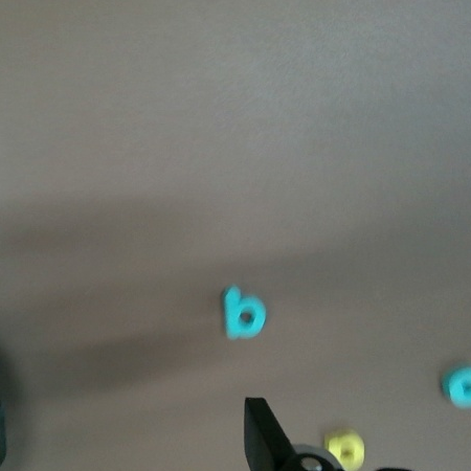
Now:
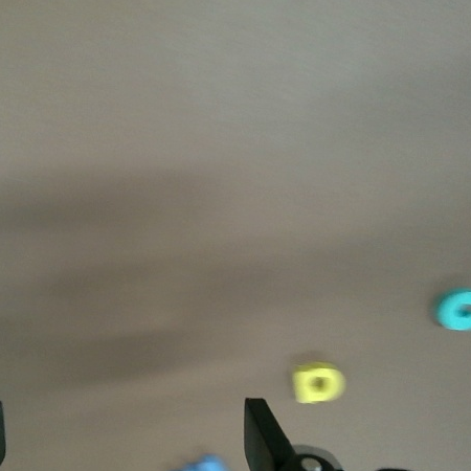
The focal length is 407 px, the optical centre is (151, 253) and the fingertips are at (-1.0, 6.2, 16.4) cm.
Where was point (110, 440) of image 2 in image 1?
out of view
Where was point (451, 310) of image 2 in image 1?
[456, 385]
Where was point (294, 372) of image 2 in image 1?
[326, 437]
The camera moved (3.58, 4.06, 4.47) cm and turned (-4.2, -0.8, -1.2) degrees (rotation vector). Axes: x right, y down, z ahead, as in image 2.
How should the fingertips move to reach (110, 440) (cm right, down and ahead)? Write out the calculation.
Match in image 1: out of view, so can't triangulate
Depth by eye ~ 27.1 cm
Right of the camera = (x - centre x) * depth / focal length = (110 - 151) * 27.1 / 407 = -2.7 cm
Down from the camera = (y - centre y) * depth / focal length = (440 - 253) * 27.1 / 407 = 12.5 cm
From the fingertips = (right, down, depth) - fingertips = (-2.7, 12.5, 27.1) - (-1.0, 6.2, 16.4) = (-1.7, 6.3, 10.7) cm
Between the fingers? no
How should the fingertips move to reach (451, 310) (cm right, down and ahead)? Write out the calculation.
Match in image 1: (456, 385)
Lens distortion: small
With the camera's turn undone = (456, 385) rotated by (4.2, 0.8, 1.2) degrees = (456, 360)
Disparity in y = 360 - 310 = 50 px
Pixels from centre = 360 - 253 = 107 px
Depth = (focal length * move down - pixels from centre * move ahead) / disparity = (407 * 4.06 - 107 * 4.47) / 50 = (1652.42 - 478.29) / 50 = 1174.13 / 50 = 23.5 cm
Right of the camera ~ 17.6 cm
Down from the camera ~ 3.3 cm
From the fingertips = (right, down, depth) - fingertips = (17.6, 3.3, 23.5) - (-1.0, 6.2, 16.4) = (18.6, -2.9, 7.1) cm
Between the fingers? no
